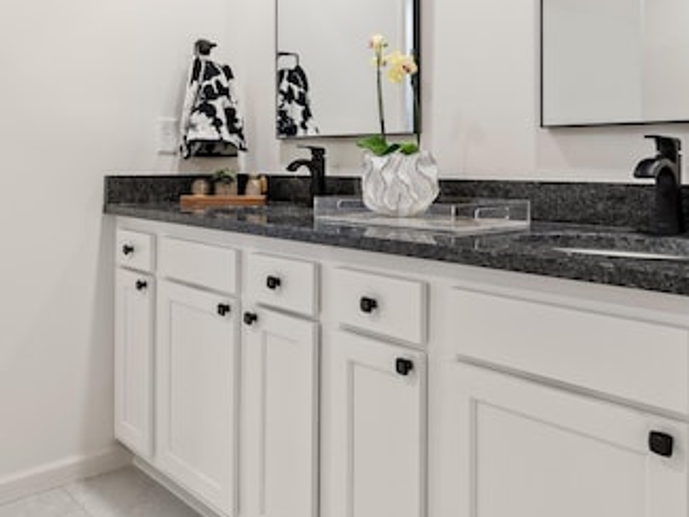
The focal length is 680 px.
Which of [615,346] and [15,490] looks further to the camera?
[15,490]

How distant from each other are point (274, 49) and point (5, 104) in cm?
97

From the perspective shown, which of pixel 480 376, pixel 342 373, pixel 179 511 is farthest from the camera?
pixel 179 511

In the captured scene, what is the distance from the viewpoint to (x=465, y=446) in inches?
48.3

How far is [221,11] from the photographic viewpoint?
8.38ft

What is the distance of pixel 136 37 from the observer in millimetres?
2300

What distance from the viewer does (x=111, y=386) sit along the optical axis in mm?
2369

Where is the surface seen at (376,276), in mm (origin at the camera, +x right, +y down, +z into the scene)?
(60, 32, 1356)

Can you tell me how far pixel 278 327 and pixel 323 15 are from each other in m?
1.22

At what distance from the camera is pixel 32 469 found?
2195mm

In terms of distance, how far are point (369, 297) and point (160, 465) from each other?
1.06m

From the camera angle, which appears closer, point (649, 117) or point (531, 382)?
point (531, 382)

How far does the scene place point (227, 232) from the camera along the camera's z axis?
67.8 inches

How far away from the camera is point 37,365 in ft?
7.16

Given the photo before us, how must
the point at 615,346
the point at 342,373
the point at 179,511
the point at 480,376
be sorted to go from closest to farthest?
1. the point at 615,346
2. the point at 480,376
3. the point at 342,373
4. the point at 179,511

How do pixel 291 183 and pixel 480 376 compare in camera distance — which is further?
pixel 291 183

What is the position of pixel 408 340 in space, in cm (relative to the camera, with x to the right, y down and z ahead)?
(12, 15, 130)

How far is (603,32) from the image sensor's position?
1.62 meters

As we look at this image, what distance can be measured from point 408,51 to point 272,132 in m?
0.72

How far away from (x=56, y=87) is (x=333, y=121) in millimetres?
927

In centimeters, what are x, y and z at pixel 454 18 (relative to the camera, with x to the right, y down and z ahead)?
(31, -69, 190)

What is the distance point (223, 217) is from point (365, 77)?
724mm

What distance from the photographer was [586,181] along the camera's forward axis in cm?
169
